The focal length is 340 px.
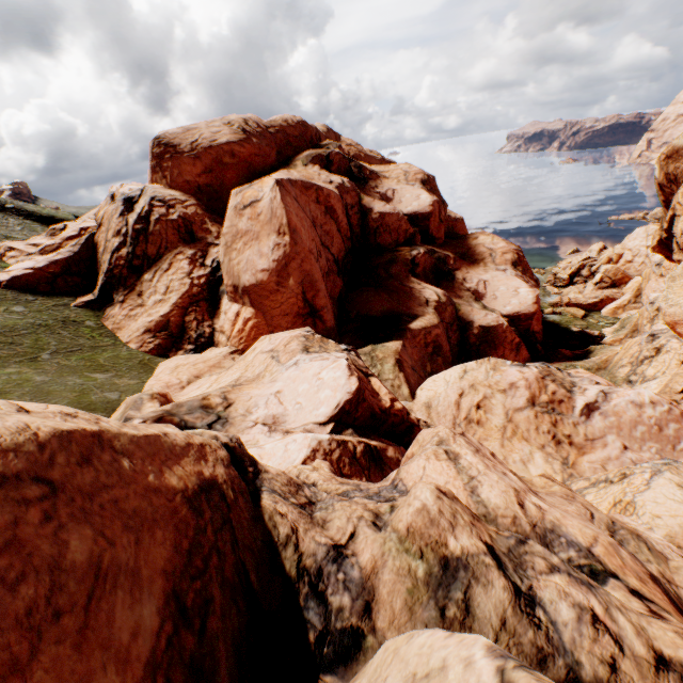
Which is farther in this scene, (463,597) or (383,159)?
(383,159)

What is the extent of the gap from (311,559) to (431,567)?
105 centimetres

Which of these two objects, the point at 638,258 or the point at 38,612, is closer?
the point at 38,612

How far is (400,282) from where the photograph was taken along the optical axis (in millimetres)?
32656

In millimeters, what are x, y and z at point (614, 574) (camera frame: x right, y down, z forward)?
(2657, 2272, 3328)

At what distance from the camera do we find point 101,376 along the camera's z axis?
23.7 m

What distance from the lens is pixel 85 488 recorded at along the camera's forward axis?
198 cm

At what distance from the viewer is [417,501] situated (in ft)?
10.5

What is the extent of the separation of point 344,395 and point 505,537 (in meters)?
10.7

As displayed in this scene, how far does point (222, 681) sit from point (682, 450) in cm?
2129

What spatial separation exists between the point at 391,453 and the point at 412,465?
340 inches

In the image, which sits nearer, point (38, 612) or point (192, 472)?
point (38, 612)

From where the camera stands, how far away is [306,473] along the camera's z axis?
5.36m

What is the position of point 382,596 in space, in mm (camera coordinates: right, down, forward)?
(343, 2127, 2854)

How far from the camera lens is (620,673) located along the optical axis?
2326 millimetres

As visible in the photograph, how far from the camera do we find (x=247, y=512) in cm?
320

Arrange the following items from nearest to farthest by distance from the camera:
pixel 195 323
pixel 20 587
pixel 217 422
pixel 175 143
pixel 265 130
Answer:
pixel 20 587 < pixel 217 422 < pixel 195 323 < pixel 175 143 < pixel 265 130

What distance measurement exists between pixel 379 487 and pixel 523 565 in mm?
2265

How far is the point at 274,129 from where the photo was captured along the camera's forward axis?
39.2 metres

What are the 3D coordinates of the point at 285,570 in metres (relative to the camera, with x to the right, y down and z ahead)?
(-0.49, 2.01, 3.00)

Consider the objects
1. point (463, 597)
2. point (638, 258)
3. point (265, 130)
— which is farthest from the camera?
point (638, 258)

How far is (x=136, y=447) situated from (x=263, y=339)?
1891 cm

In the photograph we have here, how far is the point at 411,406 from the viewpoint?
19766mm
